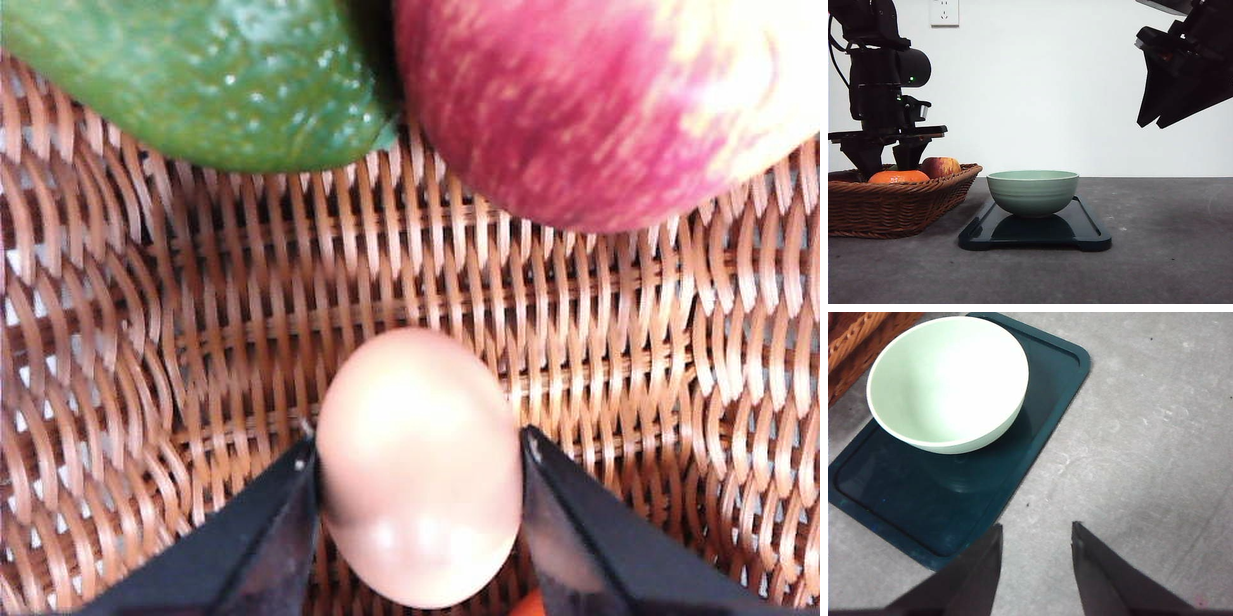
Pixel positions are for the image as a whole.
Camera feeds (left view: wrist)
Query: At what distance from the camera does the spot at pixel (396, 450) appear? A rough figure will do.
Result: Roughly 11cm.
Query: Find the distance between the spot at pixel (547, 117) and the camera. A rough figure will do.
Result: Roughly 7cm.
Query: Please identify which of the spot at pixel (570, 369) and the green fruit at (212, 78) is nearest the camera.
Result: The green fruit at (212, 78).
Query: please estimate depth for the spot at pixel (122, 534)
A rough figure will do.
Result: Roughly 13cm.
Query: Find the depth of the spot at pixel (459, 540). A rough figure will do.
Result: Roughly 11cm.
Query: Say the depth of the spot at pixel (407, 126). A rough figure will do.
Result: Roughly 13cm.
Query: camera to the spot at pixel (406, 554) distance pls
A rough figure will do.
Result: Roughly 11cm.
